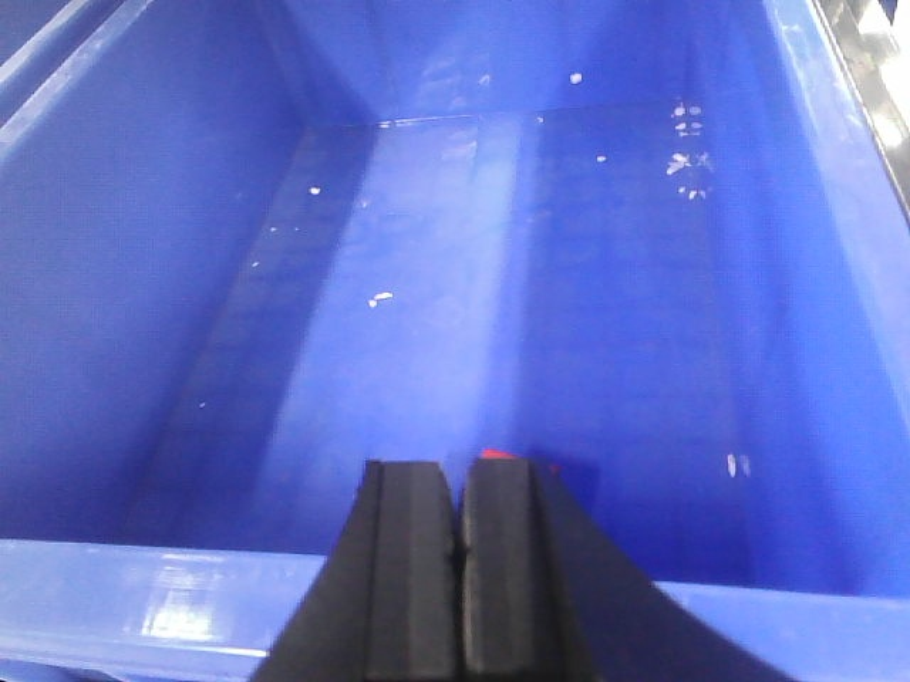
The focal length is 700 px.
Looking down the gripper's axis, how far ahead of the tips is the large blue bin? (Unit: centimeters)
34.5
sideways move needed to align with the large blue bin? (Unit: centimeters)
right 9.3
